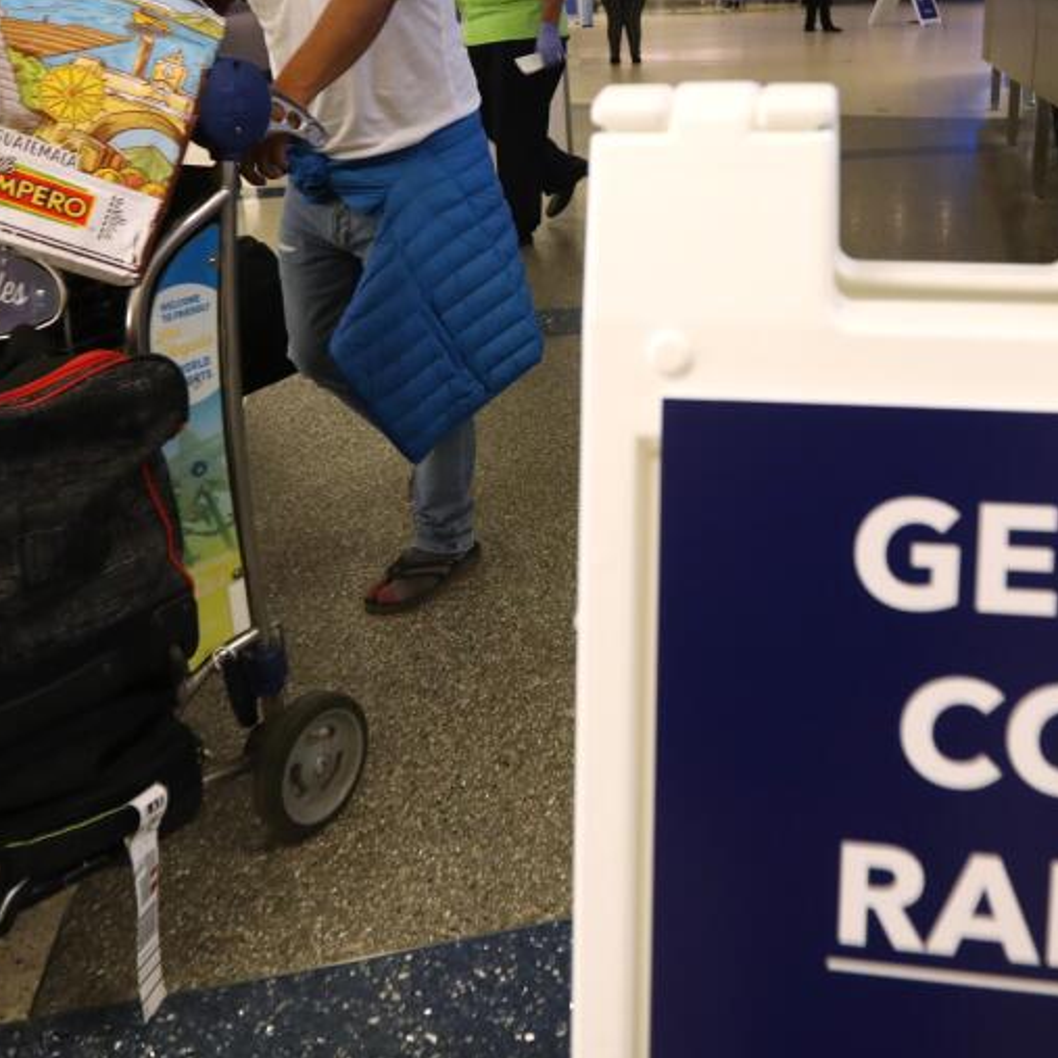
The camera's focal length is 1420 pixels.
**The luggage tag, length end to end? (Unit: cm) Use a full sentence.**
At its longest, the luggage tag measures roughly 25 centimeters.

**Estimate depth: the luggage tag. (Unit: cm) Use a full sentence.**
The estimated depth of the luggage tag from the camera is 153 centimeters.

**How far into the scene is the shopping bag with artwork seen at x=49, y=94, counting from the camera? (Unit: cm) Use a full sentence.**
The shopping bag with artwork seen at x=49, y=94 lies at roughly 148 centimeters from the camera.

